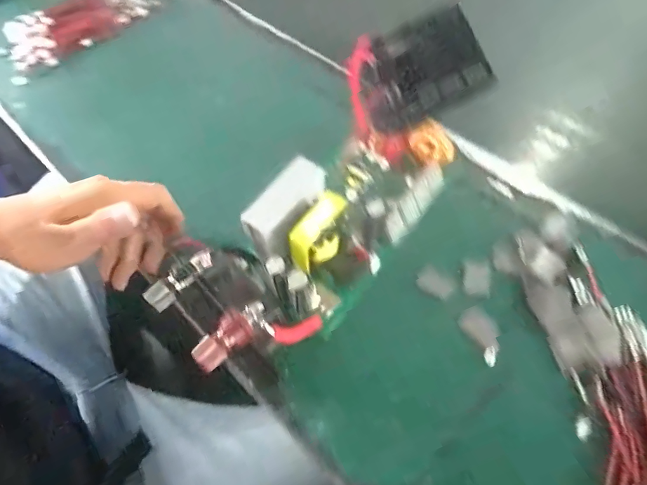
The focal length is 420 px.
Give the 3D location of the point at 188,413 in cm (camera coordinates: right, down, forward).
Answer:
(-15.9, 20.2, 47.7)

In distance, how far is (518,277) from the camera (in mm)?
325

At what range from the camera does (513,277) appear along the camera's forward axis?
0.324 metres

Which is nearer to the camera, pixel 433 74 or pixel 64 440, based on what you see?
pixel 433 74

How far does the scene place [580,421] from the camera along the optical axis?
273mm

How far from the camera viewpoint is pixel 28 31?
463mm

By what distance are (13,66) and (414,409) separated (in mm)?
529

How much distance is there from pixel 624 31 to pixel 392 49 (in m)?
0.785

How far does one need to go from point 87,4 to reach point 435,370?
0.542 metres

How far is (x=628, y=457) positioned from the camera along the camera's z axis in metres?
0.265

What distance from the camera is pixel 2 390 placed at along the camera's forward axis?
38.4 centimetres

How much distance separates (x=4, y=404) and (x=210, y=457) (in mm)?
214

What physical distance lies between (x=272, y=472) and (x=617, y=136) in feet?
3.109

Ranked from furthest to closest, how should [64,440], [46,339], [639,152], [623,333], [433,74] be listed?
[639,152], [46,339], [64,440], [433,74], [623,333]

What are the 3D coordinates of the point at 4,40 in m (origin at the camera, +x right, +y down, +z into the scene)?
(-0.370, -0.234, 0.471)

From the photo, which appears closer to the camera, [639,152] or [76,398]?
[76,398]

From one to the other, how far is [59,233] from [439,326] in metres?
0.271

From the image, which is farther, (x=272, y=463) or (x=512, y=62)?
(x=512, y=62)

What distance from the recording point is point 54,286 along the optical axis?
479 millimetres

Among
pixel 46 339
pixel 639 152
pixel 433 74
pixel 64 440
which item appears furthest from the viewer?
pixel 639 152

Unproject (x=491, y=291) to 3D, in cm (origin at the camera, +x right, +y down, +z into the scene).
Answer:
(12.3, 3.7, 32.0)

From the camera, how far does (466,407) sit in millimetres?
286

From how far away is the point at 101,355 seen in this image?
479 millimetres
